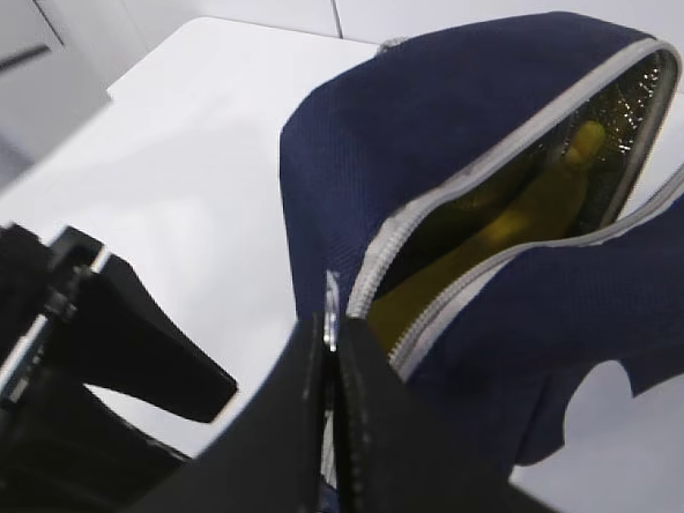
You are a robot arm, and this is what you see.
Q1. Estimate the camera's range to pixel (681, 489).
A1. About 327 mm.

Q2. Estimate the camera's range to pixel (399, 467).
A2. About 69 mm.

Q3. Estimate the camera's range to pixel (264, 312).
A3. About 443 mm.

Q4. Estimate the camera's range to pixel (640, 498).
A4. About 328 mm.

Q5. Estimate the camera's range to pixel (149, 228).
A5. About 525 mm.

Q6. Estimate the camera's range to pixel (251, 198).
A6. About 531 mm.

